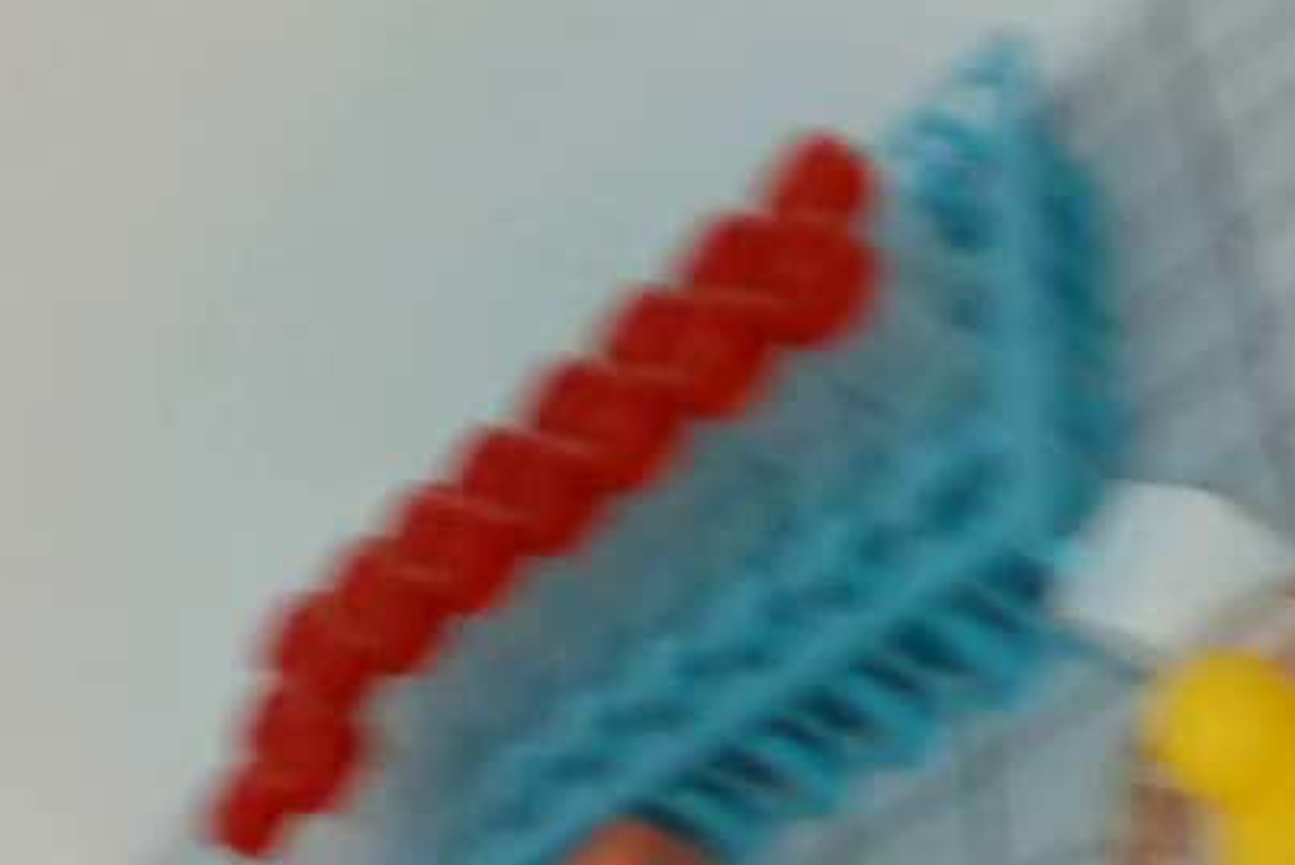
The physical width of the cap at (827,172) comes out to 2.4 cm.
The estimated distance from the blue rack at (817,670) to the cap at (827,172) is 11.5 cm.
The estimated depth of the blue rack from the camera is 44.6 cm.
